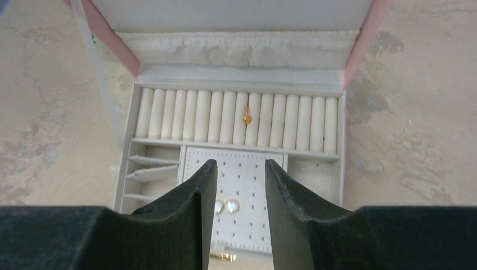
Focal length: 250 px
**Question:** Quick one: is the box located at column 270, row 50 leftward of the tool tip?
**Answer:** no

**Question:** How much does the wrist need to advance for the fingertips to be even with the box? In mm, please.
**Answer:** 117 mm

